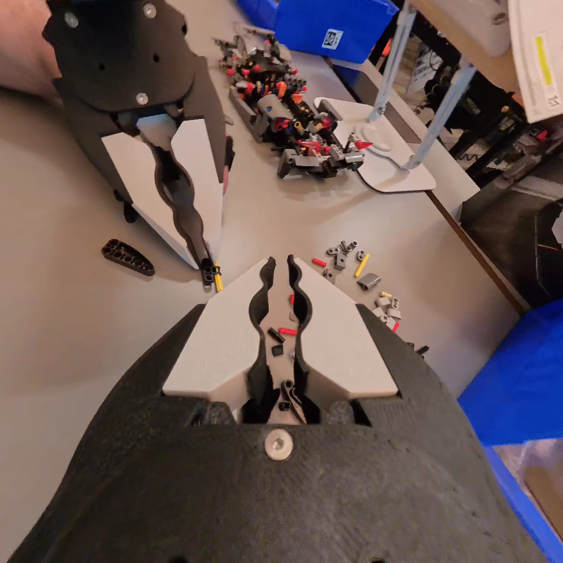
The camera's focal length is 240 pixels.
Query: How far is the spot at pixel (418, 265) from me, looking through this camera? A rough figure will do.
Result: The distance from the camera to the spot at pixel (418, 265) is 12 in.
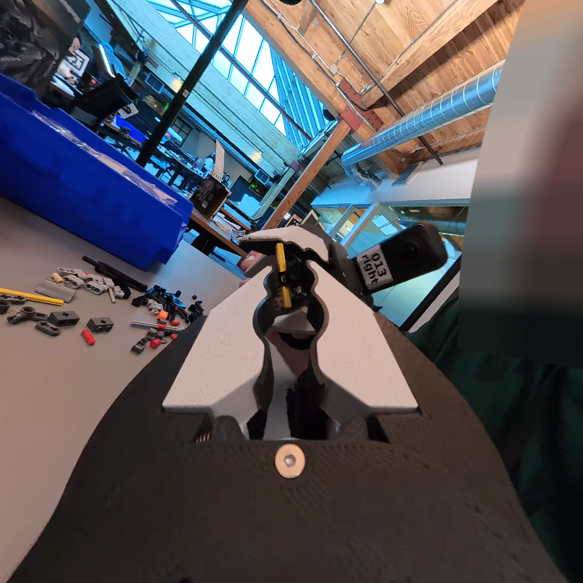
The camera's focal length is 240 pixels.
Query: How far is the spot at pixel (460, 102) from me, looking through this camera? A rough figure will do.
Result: The distance from the camera to the spot at pixel (460, 102) is 78 in.
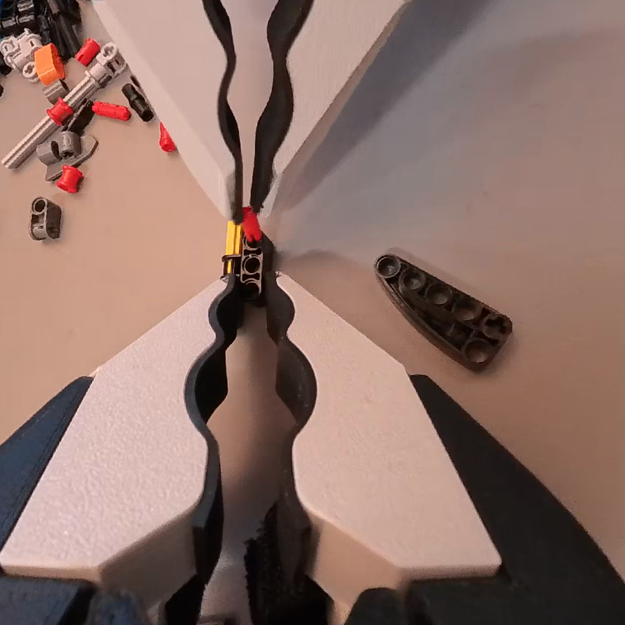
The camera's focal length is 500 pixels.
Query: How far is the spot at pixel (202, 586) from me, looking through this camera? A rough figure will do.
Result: The distance from the camera to the spot at pixel (202, 586) is 5 in.
